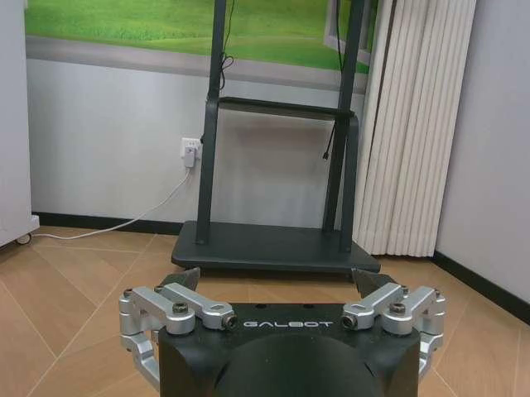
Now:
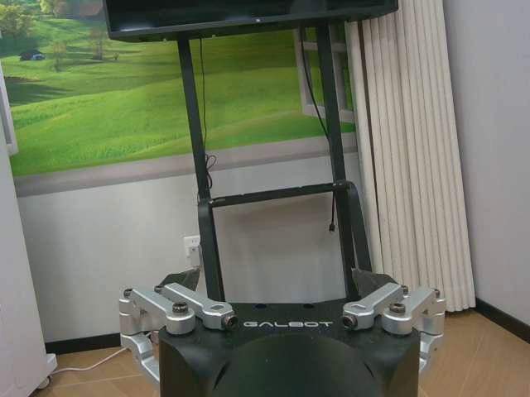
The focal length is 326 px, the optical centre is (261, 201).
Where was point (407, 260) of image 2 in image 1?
[385, 201]
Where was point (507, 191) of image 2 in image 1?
[490, 152]
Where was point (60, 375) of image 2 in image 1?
[41, 238]
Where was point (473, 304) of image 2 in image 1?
[431, 254]
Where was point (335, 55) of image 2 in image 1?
out of view
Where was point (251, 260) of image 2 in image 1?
[242, 174]
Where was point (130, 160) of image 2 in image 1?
[144, 48]
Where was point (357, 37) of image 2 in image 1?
out of view
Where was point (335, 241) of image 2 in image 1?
[324, 175]
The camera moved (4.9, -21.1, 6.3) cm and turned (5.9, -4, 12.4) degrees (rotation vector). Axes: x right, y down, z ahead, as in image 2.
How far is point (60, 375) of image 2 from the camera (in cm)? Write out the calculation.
In image 1: (41, 238)
Lens distortion: small
Corrected for the turn = (41, 238) rotated by (-5.9, 4, -12.4) degrees = (84, 313)
Parallax in y = 313 - 375 = -62 px
Pixels from centre = 313 - 201 = 112 px
Depth = (focal length * move down - pixels from centre * move ahead) / parallax = (326 * (-21.1) - 112 * 6.3) / (-62) = (-6878.6 - 705.6) / (-62) = -7584.2 / (-62) = 122.3 cm
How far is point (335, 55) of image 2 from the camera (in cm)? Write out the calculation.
In image 1: out of view, so can't triangulate
Depth ≈ 128.4 cm
